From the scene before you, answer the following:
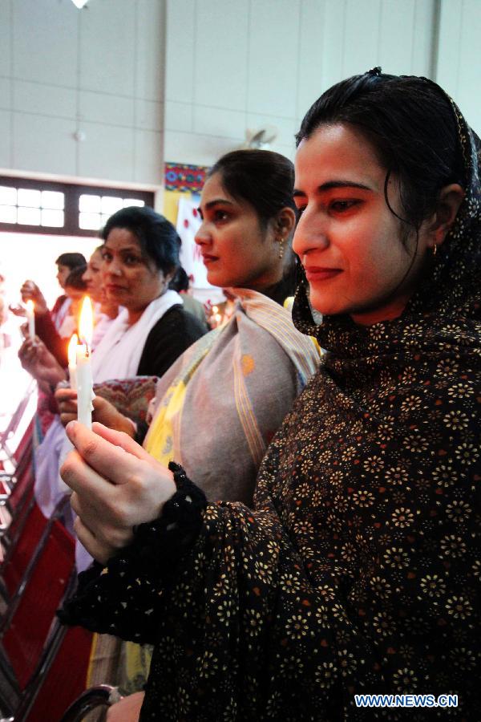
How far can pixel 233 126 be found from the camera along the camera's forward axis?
611 cm

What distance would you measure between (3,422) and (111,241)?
3.73 m

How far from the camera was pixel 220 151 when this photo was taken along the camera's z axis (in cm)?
606

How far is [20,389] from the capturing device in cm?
556

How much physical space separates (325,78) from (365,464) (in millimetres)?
6832

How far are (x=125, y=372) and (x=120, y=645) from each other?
0.84 m

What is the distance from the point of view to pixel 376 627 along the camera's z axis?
0.59 metres

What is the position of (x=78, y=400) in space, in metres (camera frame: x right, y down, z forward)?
(-0.14, 0.03, 0.45)

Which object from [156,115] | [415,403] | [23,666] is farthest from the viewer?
[156,115]

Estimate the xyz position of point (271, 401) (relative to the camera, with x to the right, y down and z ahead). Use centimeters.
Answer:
(6, 8, 102)

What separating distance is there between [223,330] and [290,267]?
211 millimetres

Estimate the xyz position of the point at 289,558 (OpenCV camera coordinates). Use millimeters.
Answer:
(58, 238, 648)

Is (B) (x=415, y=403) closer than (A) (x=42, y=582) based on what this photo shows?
Yes

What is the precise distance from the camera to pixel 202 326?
189cm

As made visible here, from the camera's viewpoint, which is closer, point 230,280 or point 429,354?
point 429,354

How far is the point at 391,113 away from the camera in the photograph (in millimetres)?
730

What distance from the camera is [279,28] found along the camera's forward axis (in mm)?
6117

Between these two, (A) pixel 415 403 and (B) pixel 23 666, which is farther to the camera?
(B) pixel 23 666

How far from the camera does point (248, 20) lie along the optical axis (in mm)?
6023

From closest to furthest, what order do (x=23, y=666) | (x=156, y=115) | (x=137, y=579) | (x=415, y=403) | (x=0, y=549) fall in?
(x=137, y=579)
(x=415, y=403)
(x=23, y=666)
(x=0, y=549)
(x=156, y=115)

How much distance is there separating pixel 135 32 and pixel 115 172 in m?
1.47

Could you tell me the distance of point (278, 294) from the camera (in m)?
1.21

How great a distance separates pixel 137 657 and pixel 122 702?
0.35m
